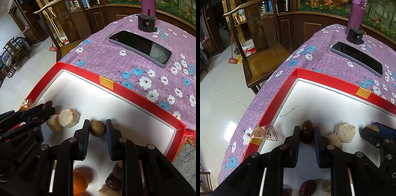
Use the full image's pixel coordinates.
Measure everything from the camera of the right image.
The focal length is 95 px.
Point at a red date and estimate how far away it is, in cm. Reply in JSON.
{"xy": [307, 133], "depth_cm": 11.4}
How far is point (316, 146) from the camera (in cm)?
8.9
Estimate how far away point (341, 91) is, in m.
0.158
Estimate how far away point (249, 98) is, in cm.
101.7
